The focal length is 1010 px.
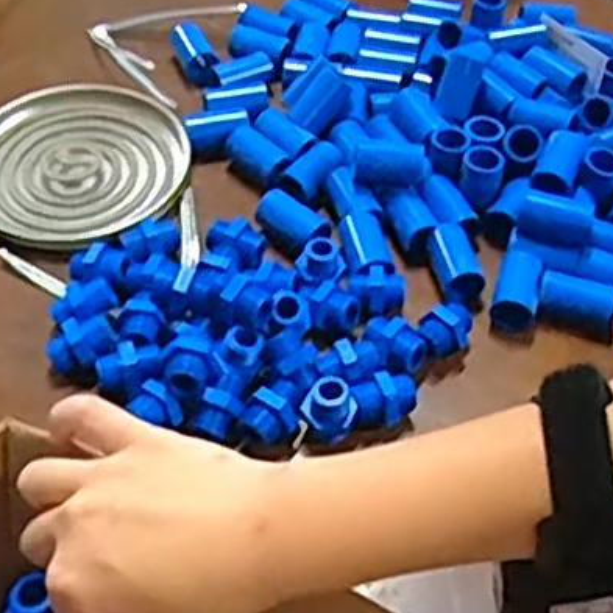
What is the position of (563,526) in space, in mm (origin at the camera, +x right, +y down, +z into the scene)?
(82, 69, 326)

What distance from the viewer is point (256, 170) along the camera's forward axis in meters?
0.676

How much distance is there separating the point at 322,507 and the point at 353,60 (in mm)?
461

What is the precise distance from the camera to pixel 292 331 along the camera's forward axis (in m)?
0.564

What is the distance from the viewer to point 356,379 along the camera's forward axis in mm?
548

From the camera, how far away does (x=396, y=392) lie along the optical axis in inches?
21.46

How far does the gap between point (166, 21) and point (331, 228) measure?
261 mm

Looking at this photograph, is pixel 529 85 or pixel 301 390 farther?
pixel 529 85

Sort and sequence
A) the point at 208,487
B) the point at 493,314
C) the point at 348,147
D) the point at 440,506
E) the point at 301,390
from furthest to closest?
1. the point at 348,147
2. the point at 493,314
3. the point at 301,390
4. the point at 208,487
5. the point at 440,506

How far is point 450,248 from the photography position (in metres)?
0.617

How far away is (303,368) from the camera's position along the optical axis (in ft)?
1.827

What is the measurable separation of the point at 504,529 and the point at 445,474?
0.025 m

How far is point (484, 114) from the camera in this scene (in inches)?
27.09

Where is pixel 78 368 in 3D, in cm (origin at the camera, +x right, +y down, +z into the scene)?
(-12.2, 3.2, 56.3)

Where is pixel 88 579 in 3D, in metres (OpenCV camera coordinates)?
(-0.074, 0.092, 0.366)

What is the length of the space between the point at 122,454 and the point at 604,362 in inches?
12.60

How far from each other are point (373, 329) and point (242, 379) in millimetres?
80

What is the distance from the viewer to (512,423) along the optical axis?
343 millimetres

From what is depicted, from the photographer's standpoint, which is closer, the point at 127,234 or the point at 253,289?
the point at 253,289

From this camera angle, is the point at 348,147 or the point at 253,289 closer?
the point at 253,289

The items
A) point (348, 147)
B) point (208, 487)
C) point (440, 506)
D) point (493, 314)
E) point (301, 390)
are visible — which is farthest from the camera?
point (348, 147)

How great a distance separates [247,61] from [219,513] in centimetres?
45.2

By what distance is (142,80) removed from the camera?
760 millimetres
